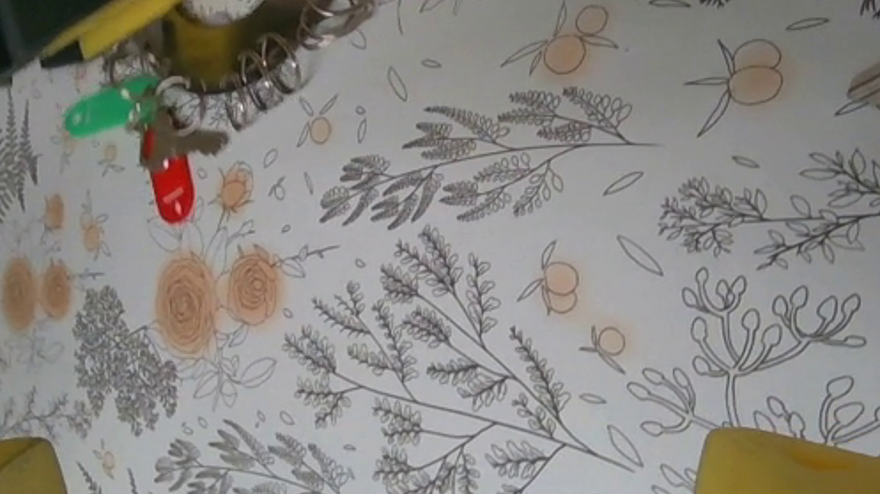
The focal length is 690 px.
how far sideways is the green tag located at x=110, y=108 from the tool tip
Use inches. Looks like 4.5 in to the left.
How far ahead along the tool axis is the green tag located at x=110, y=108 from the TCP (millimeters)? I'd say 223 mm.
